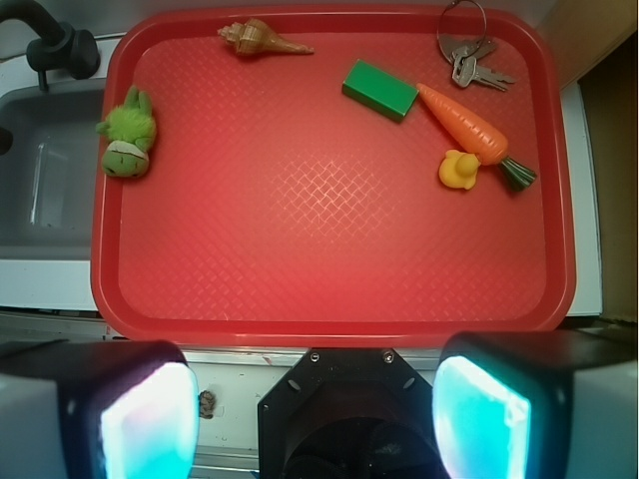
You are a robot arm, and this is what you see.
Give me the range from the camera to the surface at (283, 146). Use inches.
11.8
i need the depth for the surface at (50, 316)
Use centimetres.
30.4
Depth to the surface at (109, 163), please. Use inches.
10.9
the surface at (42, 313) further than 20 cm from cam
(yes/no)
yes
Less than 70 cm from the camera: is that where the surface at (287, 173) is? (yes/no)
yes
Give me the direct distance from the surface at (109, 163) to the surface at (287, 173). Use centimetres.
15.5
